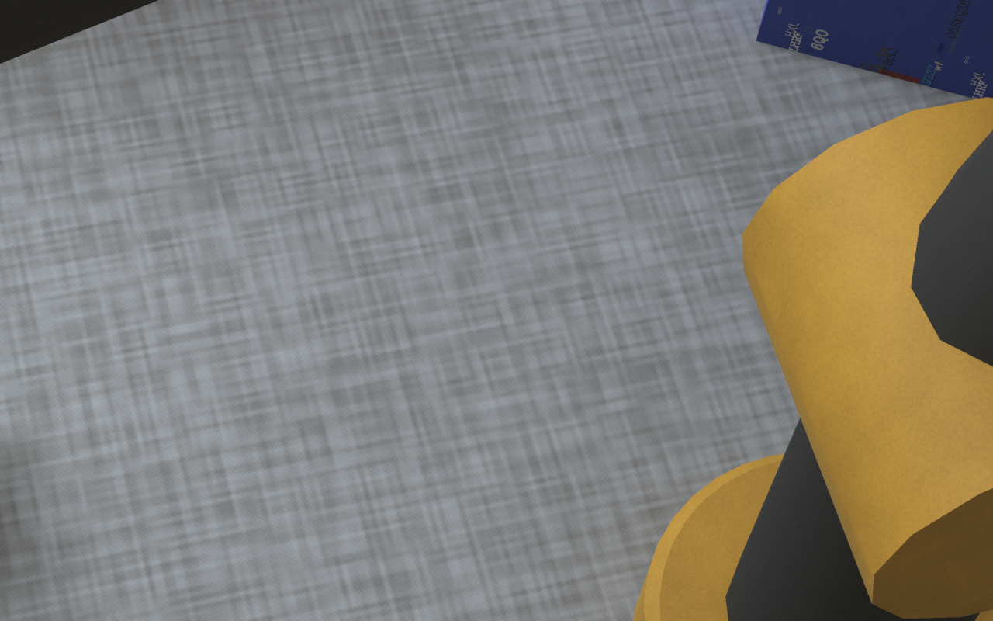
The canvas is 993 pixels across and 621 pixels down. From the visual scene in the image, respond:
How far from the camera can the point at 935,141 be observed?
1.848ft

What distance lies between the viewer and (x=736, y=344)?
797mm

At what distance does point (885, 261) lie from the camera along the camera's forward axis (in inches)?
21.84

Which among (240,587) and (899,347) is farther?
(240,587)

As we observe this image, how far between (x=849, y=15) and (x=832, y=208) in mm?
283

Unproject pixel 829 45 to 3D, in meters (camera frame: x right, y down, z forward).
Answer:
(0.115, -0.092, 0.852)

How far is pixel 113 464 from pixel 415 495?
0.093 metres

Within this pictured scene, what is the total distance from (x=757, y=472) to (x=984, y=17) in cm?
18.9

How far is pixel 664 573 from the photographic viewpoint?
71.5cm

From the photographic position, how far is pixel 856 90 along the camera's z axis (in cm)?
85.4

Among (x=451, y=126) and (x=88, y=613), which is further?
(x=451, y=126)

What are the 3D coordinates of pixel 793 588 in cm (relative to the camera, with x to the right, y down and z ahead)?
(7.8, 7.3, 64.9)

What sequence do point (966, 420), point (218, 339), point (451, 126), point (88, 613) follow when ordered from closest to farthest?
point (966, 420) < point (88, 613) < point (218, 339) < point (451, 126)

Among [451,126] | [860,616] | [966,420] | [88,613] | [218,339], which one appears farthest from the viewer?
[451,126]

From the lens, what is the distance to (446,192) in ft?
2.679

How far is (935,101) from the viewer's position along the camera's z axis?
2.804 feet

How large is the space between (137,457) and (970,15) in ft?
1.020

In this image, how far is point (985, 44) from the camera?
0.831 m

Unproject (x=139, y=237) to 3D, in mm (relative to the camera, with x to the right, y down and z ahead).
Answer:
(-116, -23, 796)

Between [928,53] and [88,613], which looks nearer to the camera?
[88,613]

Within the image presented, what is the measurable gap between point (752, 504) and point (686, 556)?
27 millimetres

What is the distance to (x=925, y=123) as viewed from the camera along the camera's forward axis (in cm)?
56.6

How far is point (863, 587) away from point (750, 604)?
0.206 feet
